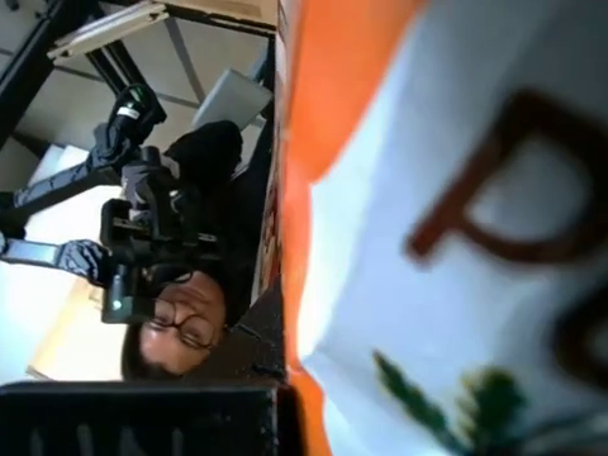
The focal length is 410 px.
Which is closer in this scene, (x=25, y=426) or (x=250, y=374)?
(x=25, y=426)

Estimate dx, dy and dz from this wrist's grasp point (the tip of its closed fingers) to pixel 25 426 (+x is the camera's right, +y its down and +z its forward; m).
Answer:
(-0.025, -0.001, -0.076)

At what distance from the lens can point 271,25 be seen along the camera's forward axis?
45.9 cm

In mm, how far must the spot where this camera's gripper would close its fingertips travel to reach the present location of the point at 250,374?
52

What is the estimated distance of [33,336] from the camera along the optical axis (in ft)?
8.724

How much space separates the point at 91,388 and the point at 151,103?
72.1 centimetres

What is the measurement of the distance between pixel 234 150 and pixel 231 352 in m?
0.819

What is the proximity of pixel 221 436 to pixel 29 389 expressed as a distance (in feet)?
0.057

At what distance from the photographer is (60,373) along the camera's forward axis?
2.621 metres

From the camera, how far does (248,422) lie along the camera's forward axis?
0.115ft

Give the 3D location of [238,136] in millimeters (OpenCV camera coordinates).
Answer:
(-139, -194, 860)

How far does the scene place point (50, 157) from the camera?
3205mm

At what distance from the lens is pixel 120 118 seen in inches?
26.55

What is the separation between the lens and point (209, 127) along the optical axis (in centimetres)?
84.4

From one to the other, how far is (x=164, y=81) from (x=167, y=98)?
12.5 cm

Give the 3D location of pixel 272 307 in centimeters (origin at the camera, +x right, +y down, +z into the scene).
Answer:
(-0.6, 1.6, 8.3)

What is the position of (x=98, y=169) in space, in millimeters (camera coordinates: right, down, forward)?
(-352, -101, 673)

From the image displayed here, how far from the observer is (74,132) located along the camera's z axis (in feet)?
9.893

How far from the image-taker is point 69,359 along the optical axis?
265.0 centimetres
